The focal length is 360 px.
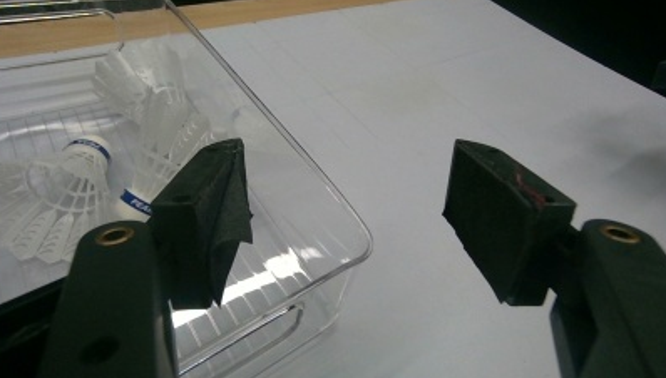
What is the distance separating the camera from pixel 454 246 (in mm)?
256

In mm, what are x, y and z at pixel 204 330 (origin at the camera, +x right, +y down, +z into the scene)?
(-67, 74, 189)

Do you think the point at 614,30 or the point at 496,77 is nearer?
the point at 496,77

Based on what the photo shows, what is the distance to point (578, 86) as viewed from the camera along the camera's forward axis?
1.478 ft

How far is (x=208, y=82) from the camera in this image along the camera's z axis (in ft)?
0.847

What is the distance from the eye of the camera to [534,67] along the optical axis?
0.465m

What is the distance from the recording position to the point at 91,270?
0.063m

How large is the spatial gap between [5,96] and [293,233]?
0.819 feet

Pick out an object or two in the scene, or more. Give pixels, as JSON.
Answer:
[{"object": "clear ribbed box", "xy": [310, 204]}]

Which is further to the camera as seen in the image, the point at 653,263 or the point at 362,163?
the point at 362,163

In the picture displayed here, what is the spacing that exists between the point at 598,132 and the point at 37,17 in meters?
0.502

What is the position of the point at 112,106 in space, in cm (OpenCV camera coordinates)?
(-15.1, -5.7, 24.7)

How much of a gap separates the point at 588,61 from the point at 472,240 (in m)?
0.556

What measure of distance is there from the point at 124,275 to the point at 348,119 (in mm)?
282

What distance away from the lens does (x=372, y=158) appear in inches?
11.85

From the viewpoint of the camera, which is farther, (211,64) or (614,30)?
(614,30)

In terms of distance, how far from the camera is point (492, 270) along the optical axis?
0.089 m

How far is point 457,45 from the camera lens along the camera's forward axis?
468 millimetres
